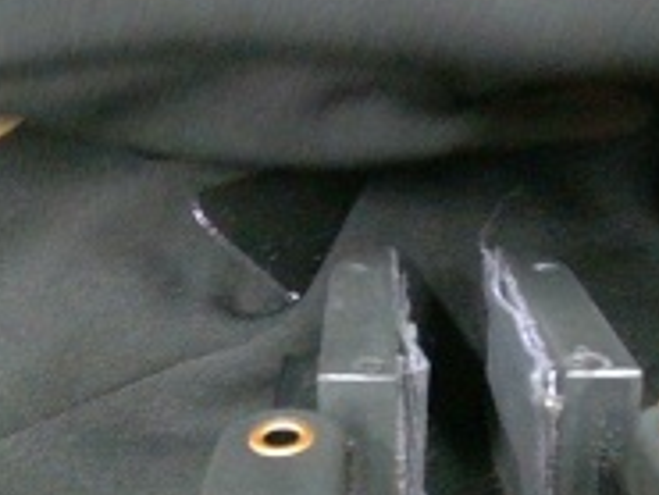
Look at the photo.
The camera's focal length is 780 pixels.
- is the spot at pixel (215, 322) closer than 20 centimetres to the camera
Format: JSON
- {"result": true}
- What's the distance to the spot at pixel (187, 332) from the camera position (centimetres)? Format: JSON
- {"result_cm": 10.7}
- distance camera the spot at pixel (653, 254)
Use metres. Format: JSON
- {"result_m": 0.100}
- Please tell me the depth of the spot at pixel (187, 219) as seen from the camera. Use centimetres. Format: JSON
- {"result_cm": 11.6}
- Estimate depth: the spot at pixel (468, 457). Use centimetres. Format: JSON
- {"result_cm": 9.7}
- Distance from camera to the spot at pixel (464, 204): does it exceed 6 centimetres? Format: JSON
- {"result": true}
